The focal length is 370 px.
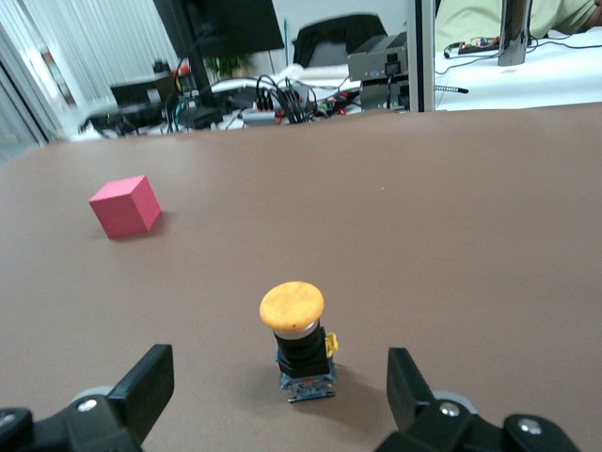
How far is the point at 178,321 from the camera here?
1.086 ft

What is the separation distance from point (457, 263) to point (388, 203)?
130 mm

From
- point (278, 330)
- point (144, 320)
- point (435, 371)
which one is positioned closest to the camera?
point (278, 330)

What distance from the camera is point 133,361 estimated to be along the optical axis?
0.300 m

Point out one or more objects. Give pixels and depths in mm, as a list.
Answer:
- button [298,326]: 200 mm

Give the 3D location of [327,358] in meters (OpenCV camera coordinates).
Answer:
(0.015, 0.079, 0.224)

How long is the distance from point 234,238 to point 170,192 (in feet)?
0.738

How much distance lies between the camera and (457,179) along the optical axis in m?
0.448

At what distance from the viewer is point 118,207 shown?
47.1cm

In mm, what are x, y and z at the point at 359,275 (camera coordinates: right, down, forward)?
(51, 42, 335)

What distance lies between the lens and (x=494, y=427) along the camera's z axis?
0.342ft

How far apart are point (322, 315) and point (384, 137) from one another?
1.331 feet

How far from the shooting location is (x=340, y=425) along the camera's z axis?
0.732 ft

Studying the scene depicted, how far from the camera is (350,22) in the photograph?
2.058 m

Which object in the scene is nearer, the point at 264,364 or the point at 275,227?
the point at 264,364

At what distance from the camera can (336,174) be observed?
0.530m

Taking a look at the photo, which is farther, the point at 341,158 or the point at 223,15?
the point at 223,15

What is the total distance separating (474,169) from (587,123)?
0.200 m
